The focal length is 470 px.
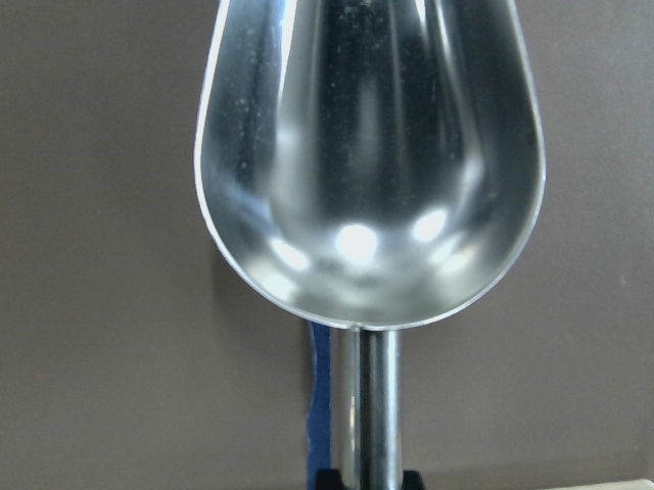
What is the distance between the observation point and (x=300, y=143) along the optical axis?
0.140 metres

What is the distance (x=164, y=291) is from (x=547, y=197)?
0.156m

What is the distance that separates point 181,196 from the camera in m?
0.185

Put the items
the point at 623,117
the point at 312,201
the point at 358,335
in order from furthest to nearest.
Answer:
the point at 623,117, the point at 312,201, the point at 358,335

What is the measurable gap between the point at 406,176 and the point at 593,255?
9.9 cm

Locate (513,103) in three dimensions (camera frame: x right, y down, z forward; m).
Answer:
(0.053, -0.040, 0.136)

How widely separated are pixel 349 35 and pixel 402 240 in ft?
0.209

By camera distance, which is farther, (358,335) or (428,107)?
(428,107)

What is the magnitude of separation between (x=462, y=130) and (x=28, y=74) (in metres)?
0.164

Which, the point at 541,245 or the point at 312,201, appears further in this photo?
the point at 541,245

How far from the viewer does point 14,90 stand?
18.2 cm

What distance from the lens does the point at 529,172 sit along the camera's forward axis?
0.133m

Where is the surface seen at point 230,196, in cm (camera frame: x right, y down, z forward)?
(-2.7, -1.3, 12.8)

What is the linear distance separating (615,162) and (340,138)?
11.7 cm

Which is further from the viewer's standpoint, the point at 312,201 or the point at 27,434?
the point at 27,434

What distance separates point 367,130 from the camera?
141 mm

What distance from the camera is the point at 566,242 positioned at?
18.7cm

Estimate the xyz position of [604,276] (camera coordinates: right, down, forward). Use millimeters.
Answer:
(110, 13, 188)

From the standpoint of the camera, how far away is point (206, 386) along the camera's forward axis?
192 mm

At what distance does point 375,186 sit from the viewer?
0.455 feet

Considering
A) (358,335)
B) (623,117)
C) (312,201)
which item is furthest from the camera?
(623,117)

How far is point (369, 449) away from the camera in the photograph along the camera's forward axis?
117mm

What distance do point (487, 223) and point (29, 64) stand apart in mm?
178
